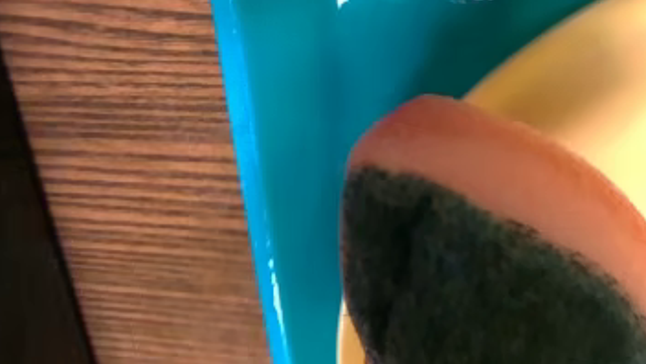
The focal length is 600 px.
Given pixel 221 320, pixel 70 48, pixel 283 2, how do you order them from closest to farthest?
pixel 283 2, pixel 70 48, pixel 221 320

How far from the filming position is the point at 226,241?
0.156 metres

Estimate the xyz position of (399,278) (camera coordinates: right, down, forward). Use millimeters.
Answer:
(10, 12, 76)

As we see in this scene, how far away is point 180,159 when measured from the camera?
0.486 ft

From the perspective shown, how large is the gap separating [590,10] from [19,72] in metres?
0.125

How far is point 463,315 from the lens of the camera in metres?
0.072

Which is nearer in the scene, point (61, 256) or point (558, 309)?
point (558, 309)

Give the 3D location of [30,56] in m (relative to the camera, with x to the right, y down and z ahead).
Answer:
(-0.064, -0.028, 0.147)

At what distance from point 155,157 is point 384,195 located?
0.087m

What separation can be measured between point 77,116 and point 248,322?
2.60 inches

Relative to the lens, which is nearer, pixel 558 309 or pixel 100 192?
pixel 558 309

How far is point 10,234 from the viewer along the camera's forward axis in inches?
6.00

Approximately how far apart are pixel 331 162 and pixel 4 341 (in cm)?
8.9

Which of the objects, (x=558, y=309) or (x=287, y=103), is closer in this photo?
(x=558, y=309)

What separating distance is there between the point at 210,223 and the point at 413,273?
0.292ft

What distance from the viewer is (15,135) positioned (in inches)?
5.99

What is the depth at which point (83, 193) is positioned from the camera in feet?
0.529

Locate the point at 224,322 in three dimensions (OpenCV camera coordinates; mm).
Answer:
(-26, 39, 168)

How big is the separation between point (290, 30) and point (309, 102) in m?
0.015

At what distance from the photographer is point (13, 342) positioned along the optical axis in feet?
0.509

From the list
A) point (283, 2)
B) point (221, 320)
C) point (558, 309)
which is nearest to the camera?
point (558, 309)

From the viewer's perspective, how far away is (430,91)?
0.399ft

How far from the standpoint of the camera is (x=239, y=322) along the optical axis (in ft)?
0.548
